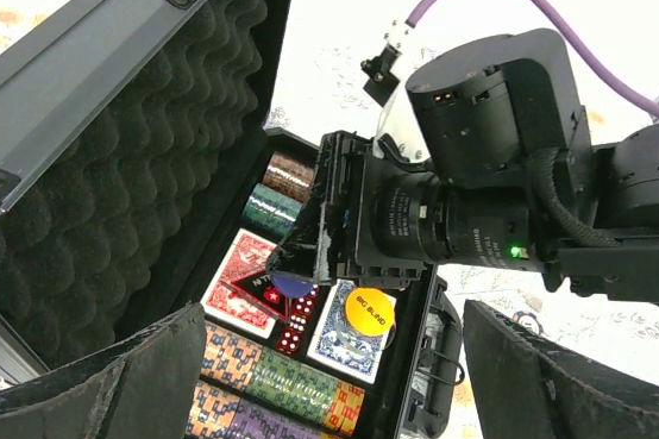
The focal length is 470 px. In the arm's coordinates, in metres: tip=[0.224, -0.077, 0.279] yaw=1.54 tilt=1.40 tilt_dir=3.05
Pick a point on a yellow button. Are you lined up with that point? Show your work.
Yellow button: at (370, 313)
Where the gripper would land if lowered straight down: (233, 435)
Gap right in the image: about 0.113 m
Gap up in the image: about 0.112 m
Image right, in the arm's axes = (cos(yaw), sin(yaw)) = (cos(1.54), sin(1.54)) = (0.031, 1.000)
Image up, in the arm's axes = (-sin(yaw), cos(yaw)) = (-1.000, 0.031)
Move = gap right * image right + gap up * image up = 0.113 * (0.031, 1.000) + 0.112 * (-1.000, 0.031) = (-0.108, 0.116) m
New position = tip + move = (0.224, -0.077) + (-0.108, 0.116) = (0.116, 0.039) m
Distance to move = sqrt((-0.108)^2 + 0.116^2) = 0.158 m
Lined up (within 0.02 m)? 0.158 >= 0.02, so no
